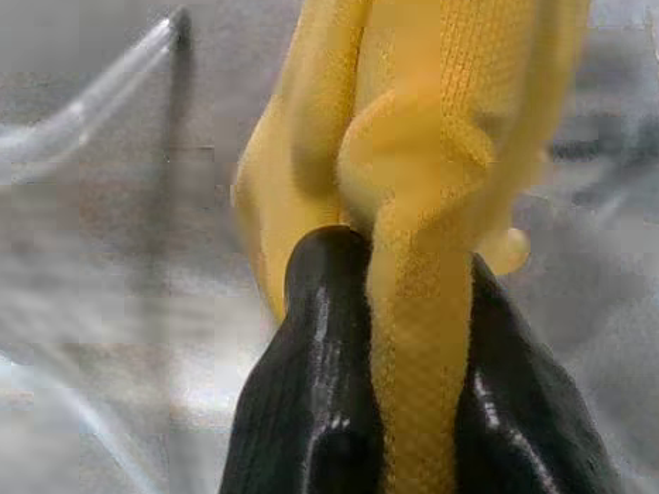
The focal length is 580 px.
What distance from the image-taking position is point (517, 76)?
0.226ft

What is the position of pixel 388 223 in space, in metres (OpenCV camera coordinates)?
(0.006, -0.003, 0.061)

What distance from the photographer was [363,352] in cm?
6.1

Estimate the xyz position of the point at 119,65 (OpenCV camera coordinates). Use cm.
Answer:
(-24.5, -21.3, 67.7)

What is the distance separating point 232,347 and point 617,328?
43.1 cm

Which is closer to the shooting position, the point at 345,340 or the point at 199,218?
the point at 345,340

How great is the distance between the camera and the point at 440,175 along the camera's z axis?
62 mm

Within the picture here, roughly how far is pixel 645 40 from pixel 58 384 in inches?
30.69

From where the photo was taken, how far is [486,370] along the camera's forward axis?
5.8 cm

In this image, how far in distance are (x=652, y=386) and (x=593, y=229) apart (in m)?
0.19

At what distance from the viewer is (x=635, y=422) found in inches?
24.68

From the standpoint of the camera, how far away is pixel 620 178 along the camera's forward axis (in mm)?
623

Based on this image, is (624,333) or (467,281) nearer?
(467,281)

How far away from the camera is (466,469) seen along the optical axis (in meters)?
0.06

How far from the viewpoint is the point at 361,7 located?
3.08 inches

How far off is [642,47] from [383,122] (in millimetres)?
689

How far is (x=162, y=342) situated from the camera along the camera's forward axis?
682mm

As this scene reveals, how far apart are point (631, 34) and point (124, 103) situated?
1.907 ft

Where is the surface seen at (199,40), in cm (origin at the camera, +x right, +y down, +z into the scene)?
(-15.2, -24.2, 67.3)

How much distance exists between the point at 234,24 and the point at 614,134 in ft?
1.48

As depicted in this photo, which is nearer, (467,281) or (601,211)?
(467,281)
